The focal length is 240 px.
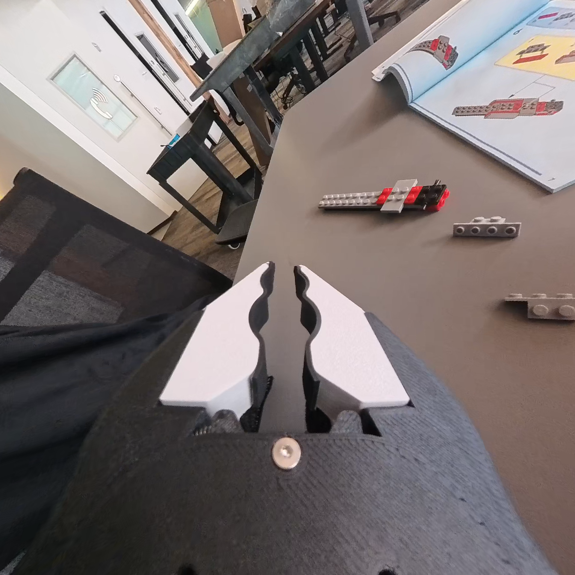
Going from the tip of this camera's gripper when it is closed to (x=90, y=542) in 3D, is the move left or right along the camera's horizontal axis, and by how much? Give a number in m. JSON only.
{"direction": "left", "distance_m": 0.030}

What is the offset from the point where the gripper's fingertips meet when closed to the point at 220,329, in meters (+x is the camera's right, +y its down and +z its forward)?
(-0.022, 0.030, -0.067)

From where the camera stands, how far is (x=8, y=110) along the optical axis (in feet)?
9.036

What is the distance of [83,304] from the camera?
479mm

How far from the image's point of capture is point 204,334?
84 millimetres

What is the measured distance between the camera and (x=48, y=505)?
0.151 metres

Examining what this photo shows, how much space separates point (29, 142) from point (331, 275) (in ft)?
15.088

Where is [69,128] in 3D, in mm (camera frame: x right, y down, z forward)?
(-2755, -2006, 3046)

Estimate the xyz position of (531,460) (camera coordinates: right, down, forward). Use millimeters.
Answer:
(96, 68, 95)

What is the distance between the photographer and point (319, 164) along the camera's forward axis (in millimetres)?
321

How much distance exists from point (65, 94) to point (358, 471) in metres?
4.876

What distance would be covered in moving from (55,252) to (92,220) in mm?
103

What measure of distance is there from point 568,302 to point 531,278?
0.068 ft

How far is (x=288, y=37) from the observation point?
180.3 cm

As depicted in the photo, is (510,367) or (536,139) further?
(536,139)

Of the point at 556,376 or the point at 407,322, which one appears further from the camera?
the point at 407,322

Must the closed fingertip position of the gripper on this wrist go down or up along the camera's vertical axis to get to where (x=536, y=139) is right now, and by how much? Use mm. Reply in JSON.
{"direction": "up", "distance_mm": 83}

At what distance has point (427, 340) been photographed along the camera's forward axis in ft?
0.453

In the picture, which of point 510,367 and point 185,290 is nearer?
point 510,367

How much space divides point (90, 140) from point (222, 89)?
9.352 ft

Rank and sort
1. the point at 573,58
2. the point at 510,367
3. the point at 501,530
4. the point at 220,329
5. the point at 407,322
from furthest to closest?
the point at 573,58 → the point at 407,322 → the point at 510,367 → the point at 220,329 → the point at 501,530

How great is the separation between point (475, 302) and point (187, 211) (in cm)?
419.0

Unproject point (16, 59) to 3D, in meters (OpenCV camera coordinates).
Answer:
(-3.091, -2.596, 2.750)

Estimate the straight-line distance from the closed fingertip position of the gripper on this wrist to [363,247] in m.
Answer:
0.083

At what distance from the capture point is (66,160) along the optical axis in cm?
316.2

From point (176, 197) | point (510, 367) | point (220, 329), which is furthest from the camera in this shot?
point (176, 197)

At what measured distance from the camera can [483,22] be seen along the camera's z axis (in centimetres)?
22.1
